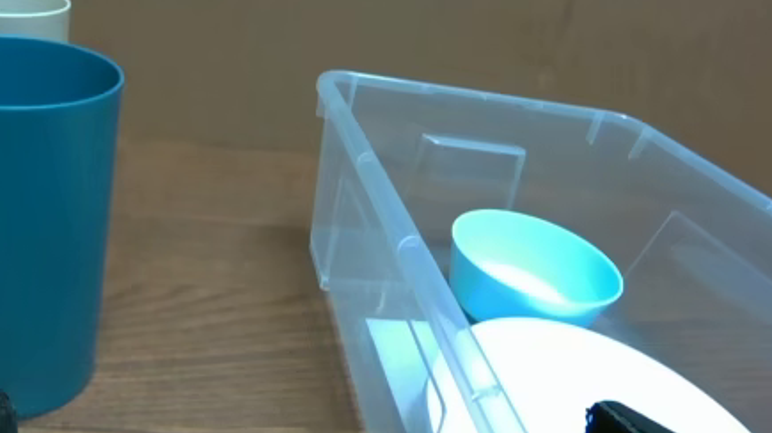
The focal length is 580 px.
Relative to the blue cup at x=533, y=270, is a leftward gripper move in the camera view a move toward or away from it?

away from

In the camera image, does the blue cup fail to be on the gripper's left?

yes

